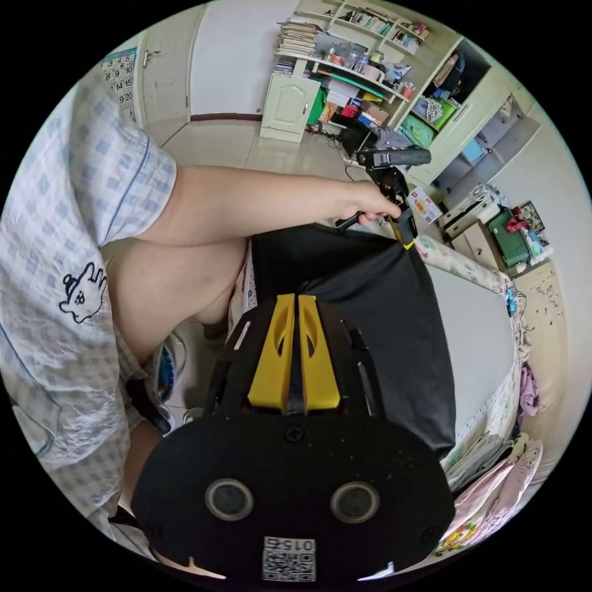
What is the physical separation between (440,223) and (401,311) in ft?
6.262

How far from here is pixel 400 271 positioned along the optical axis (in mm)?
287

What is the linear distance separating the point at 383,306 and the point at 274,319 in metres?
0.224

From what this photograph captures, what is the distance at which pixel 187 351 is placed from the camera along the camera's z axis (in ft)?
1.963

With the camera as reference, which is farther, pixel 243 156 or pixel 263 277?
pixel 243 156

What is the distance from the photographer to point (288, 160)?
1184 millimetres

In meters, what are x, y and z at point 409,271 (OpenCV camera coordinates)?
(0.225, -0.053, 0.295)

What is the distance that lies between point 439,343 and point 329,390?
13.63 inches

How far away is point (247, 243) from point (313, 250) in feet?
0.353

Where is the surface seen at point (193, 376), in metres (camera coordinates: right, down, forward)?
(-0.396, 0.302, 0.575)

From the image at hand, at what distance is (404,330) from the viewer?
0.853 feet

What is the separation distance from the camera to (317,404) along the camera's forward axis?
58 millimetres

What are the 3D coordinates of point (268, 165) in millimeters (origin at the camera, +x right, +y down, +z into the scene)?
(-200, -1028, 1106)

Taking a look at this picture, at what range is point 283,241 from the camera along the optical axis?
262mm

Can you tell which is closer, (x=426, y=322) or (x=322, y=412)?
(x=322, y=412)

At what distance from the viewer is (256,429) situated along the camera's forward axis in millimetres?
45

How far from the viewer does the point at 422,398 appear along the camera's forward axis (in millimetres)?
231

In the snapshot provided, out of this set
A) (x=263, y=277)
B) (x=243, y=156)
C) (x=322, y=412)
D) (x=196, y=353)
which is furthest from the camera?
(x=243, y=156)

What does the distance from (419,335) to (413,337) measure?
0.69 inches

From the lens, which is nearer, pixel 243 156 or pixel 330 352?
pixel 330 352

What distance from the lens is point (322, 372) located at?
0.225ft

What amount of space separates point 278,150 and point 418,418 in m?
1.871

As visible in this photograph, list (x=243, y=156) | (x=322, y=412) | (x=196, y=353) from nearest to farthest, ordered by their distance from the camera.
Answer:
(x=322, y=412), (x=196, y=353), (x=243, y=156)
